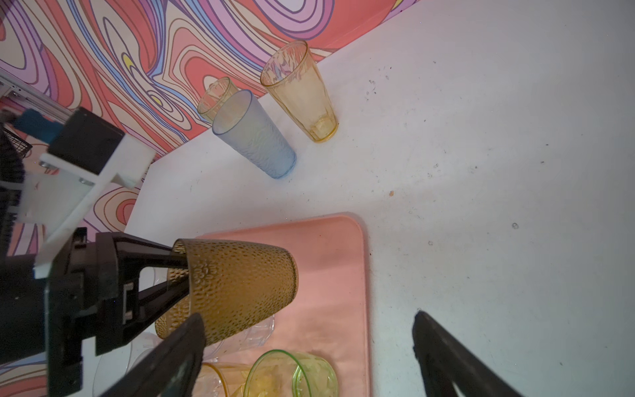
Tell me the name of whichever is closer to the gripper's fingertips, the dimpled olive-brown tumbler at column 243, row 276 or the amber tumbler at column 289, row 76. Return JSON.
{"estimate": "dimpled olive-brown tumbler"}
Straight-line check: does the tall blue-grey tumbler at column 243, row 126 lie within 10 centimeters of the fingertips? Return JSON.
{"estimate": false}
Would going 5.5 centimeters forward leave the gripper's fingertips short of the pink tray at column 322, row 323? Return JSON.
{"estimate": true}
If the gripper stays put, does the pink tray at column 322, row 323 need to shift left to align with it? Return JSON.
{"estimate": true}
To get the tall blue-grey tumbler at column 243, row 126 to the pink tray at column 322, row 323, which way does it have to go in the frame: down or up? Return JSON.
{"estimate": "down"}
